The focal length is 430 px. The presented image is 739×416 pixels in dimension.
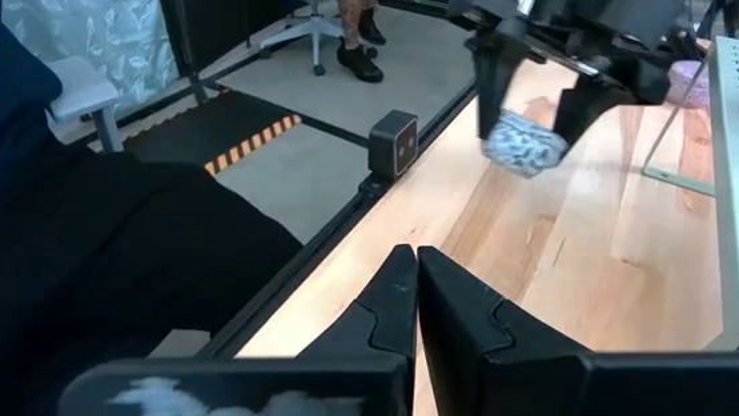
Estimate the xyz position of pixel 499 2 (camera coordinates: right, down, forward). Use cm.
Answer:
(8.9, -14.0, 28.7)

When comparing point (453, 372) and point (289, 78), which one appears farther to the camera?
point (289, 78)

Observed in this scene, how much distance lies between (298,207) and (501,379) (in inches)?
60.85

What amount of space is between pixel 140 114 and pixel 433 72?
1.510 m

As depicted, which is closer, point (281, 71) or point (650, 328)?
point (650, 328)

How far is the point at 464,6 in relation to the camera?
11.77 inches

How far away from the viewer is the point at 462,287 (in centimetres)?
8.0

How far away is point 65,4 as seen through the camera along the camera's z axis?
1.565 metres

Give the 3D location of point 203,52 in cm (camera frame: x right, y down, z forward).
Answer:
(-88.4, -82.7, 230.2)

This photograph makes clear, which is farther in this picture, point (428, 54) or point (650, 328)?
point (428, 54)

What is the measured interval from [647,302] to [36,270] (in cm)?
54.9

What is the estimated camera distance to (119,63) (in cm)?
184.4

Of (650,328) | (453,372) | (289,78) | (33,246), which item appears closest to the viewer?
(453,372)

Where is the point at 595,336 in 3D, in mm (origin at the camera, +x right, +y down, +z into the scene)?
(151, 86, 286)

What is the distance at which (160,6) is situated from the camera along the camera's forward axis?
1929mm

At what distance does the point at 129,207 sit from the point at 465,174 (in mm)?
394

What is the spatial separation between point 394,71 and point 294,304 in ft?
7.481

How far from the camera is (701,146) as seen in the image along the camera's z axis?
0.459 meters

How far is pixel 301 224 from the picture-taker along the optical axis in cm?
151.1

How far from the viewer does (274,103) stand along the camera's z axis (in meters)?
2.134

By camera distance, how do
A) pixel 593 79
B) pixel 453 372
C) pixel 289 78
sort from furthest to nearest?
pixel 289 78
pixel 593 79
pixel 453 372

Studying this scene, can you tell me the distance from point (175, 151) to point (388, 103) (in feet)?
3.290

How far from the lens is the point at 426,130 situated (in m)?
0.467
